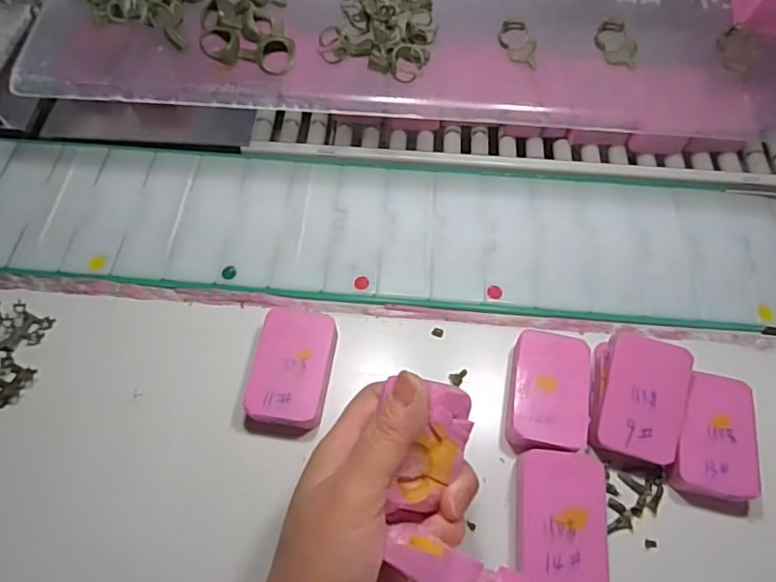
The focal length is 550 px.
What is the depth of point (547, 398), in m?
0.34
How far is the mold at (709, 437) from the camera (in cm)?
33.7
